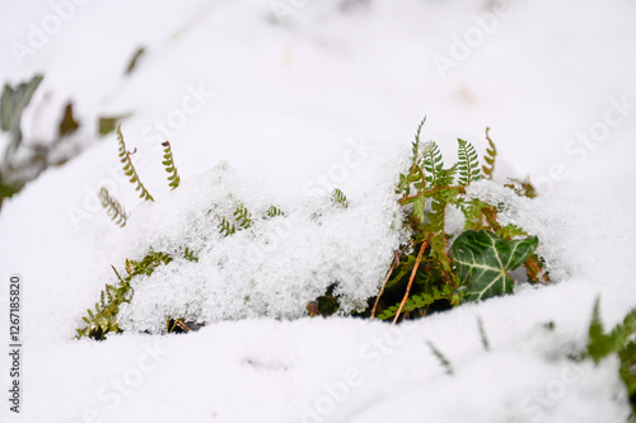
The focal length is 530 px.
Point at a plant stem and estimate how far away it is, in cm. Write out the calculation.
Location: (411, 281)
Edges: (394, 323), (425, 241)
Apparent size = sqrt((425 - 394)^2 + (323 - 241)^2) = 88 px
Physical size: about 6.8 cm
Depth = focal length * physical size / apparent size = 530 * 6.8 / 88 = 41.0 cm
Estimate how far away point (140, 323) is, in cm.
43.0
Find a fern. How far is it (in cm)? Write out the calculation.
Location: (434, 231)
Edges: (419, 315), (487, 130)
Apparent size = sqrt((487 - 419)^2 + (315 - 130)^2) = 197 px
Physical size: about 15.5 cm
Depth = focal length * physical size / apparent size = 530 * 15.5 / 197 = 41.7 cm
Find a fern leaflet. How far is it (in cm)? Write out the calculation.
Location: (131, 168)
Edges: (117, 126), (148, 200)
Apparent size = sqrt((148 - 117)^2 + (200 - 126)^2) = 80 px
Physical size: about 7.0 cm
Depth = focal length * physical size / apparent size = 530 * 7.0 / 80 = 46.4 cm
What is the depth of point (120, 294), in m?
0.44
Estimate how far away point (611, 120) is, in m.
0.65
